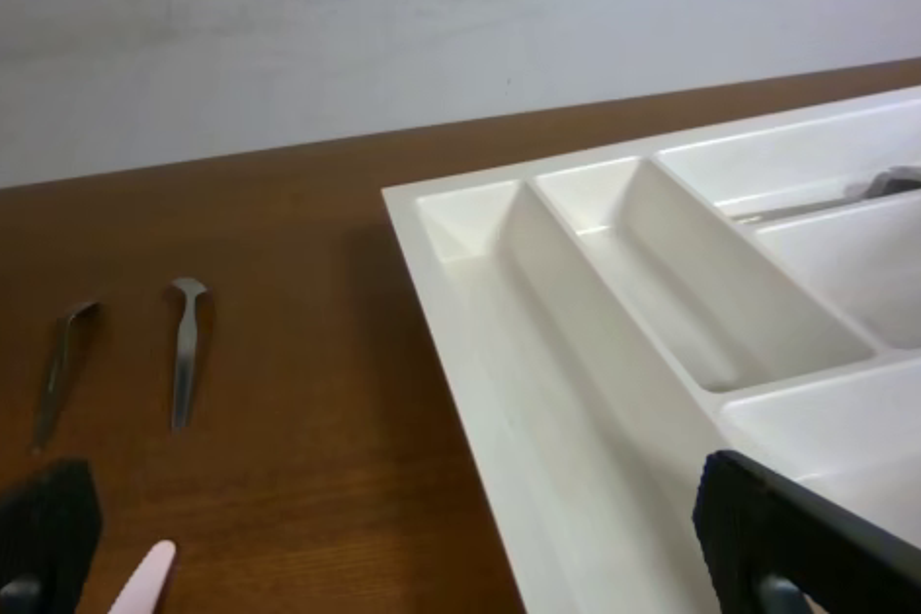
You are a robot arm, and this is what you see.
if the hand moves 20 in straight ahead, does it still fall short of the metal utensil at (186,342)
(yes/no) No
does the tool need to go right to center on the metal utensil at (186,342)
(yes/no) No
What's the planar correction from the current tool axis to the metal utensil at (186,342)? 5.1 in to the left; 5.4 in down
